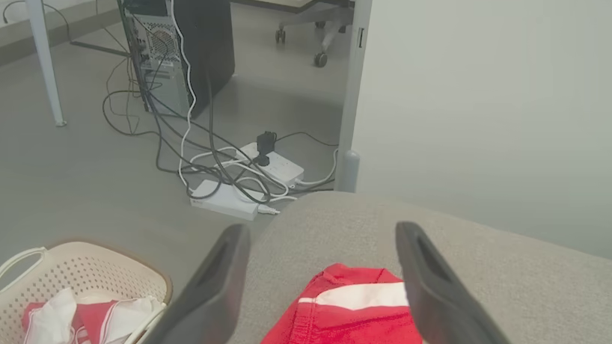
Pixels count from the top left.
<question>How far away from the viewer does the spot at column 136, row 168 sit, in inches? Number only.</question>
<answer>47.3</answer>
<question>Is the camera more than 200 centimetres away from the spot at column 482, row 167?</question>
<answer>nope</answer>
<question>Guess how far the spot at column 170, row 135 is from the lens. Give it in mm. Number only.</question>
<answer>1361</answer>
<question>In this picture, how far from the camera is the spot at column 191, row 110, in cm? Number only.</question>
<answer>142.5</answer>
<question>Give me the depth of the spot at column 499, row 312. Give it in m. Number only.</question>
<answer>0.355</answer>
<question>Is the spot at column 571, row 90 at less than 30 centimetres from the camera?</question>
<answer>nope</answer>
